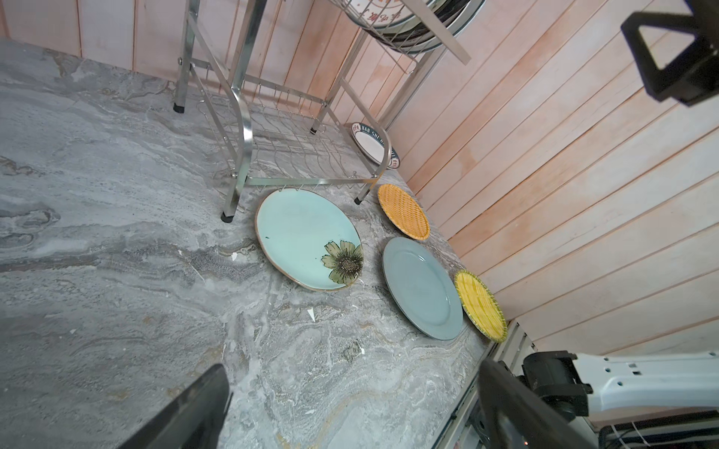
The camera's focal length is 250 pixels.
(1) Looking at this photo, what's the depth of the pale green plate at (300, 220) in m? Format: JSON
Solution: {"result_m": 0.440}
(2) How big is the sideways gap from the hand to the pale green plate at (300, 220), and which way in m? Format: JSON Positive means right.
Solution: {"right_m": -0.091}
